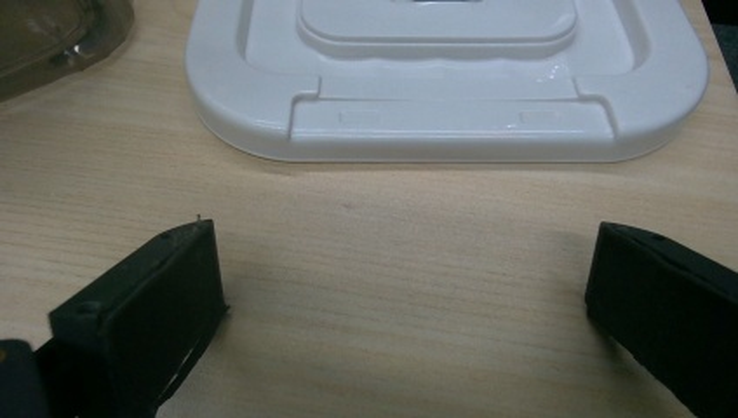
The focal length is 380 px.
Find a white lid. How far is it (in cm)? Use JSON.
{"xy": [335, 80], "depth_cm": 11.6}
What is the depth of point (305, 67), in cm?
12.5
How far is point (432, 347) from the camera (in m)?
0.091
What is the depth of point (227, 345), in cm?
9.1
